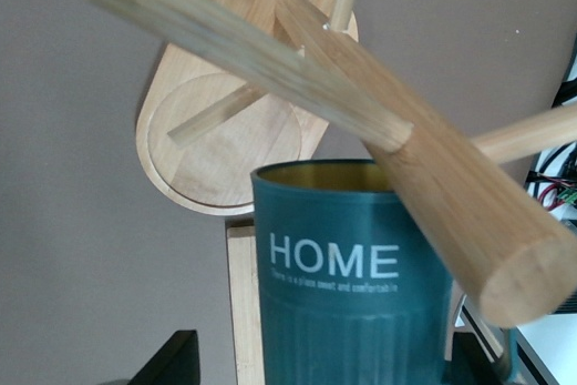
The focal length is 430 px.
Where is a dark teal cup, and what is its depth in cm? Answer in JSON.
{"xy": [351, 351], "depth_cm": 14.1}
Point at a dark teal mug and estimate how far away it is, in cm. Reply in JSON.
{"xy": [351, 300], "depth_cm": 13.7}
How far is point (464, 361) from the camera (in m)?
0.132
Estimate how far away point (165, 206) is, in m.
0.372
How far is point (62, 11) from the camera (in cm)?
27.5
